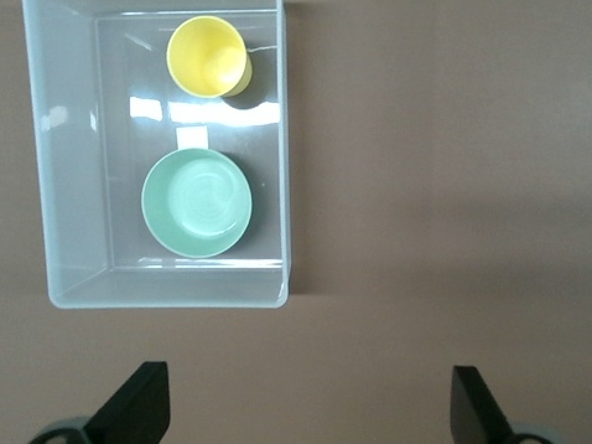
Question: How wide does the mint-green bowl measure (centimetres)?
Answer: 12 cm

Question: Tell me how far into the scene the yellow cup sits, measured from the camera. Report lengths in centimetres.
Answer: 54 cm

